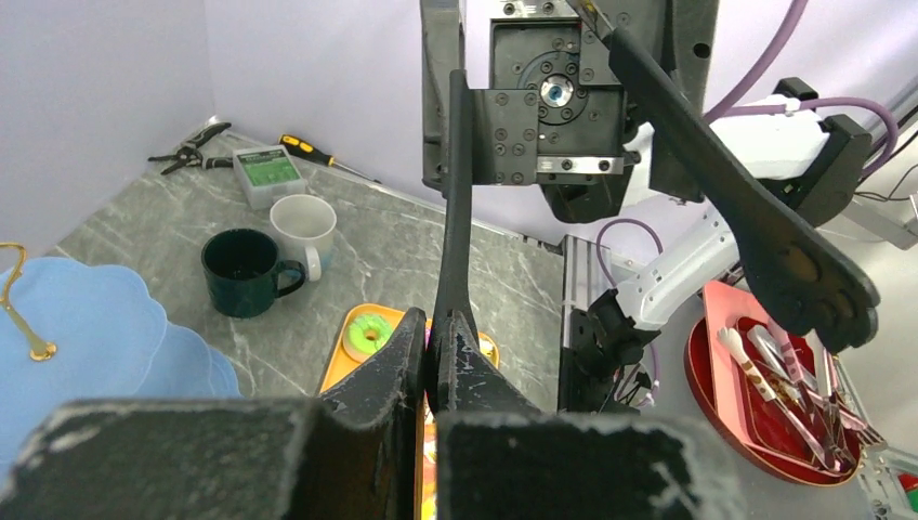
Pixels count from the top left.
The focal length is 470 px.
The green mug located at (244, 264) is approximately 10 cm in width.
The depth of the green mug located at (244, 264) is 63 cm.
